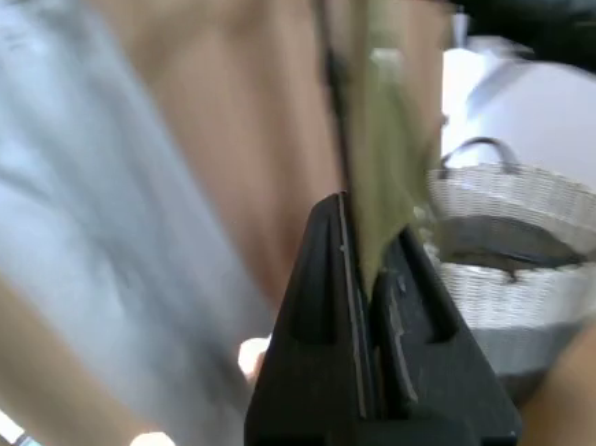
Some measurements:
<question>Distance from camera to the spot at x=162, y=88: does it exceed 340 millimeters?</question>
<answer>Yep</answer>
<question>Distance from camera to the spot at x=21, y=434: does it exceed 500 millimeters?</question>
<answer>Yep</answer>
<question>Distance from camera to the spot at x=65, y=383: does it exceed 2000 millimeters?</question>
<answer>Nope</answer>
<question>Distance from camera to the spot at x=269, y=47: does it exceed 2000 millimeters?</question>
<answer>Nope</answer>
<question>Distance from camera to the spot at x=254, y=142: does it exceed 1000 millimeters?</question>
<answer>Nope</answer>
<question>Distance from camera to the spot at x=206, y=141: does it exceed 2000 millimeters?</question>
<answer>Nope</answer>
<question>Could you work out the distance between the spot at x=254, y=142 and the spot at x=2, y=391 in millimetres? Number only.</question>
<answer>569</answer>
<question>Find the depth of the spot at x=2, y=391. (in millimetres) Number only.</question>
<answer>685</answer>
